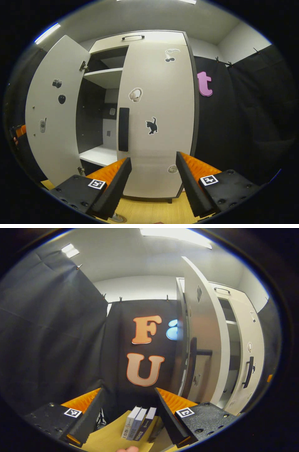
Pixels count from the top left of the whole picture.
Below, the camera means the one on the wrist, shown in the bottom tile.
**Question:** How far away from the viewer does the spot at [169, 302] sit? In cm, please. Roughly is fine. Digits only.
**Answer:** 95

**Question:** Range to the spot at [127, 274]? In cm, please. Roughly is fine. Digits only.
**Answer:** 169

**Question:** What's the camera's distance to the spot at [184, 400]? In cm, please. Roughly is fine. Digits only.
**Answer:** 10

**Question:** From this vantage point, how far off is the spot at [166, 291]? In cm, please. Roughly is fine. Digits only.
**Answer:** 145

**Question:** How far into the scene is the spot at [53, 309], counting from the camera? In cm, please. Roughly is fine. Digits only.
**Answer:** 31

**Question:** What's the z-distance of the spot at [185, 331] from the camera? In cm, please. Roughly is fine. Digits only.
**Answer:** 36

